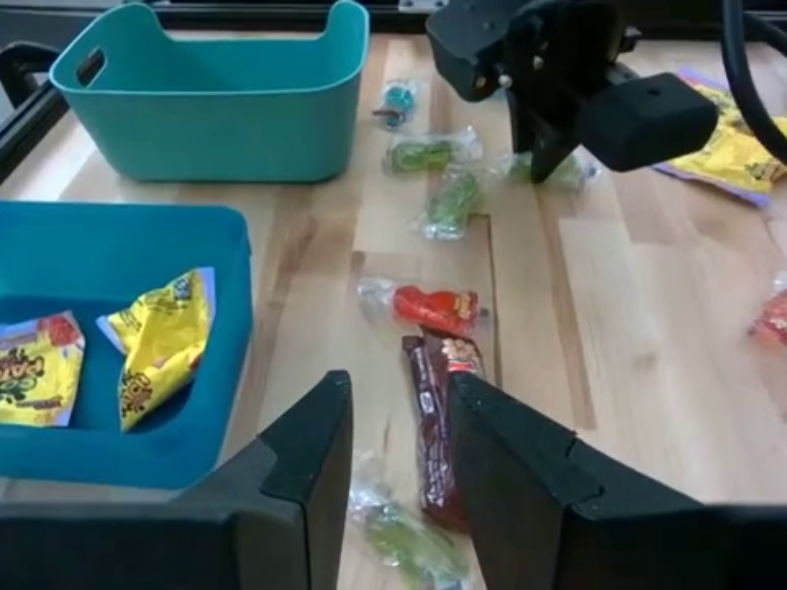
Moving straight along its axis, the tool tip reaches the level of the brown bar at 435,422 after 11 cm.
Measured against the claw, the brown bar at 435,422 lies right.
